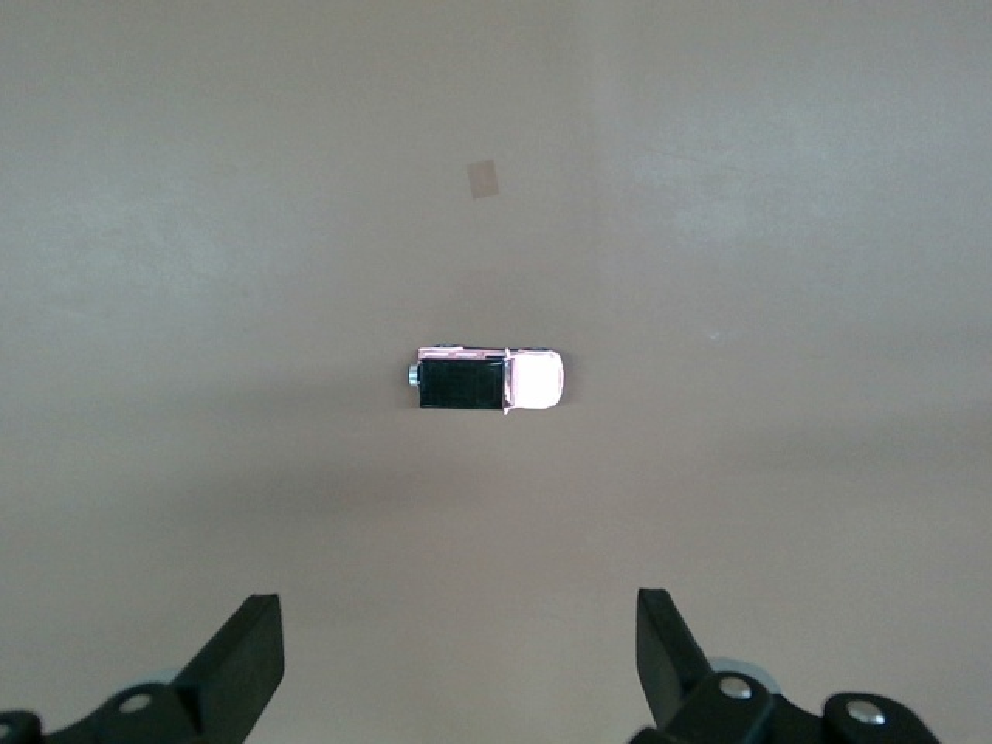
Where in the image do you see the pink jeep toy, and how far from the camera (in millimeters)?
[489, 380], 502 mm
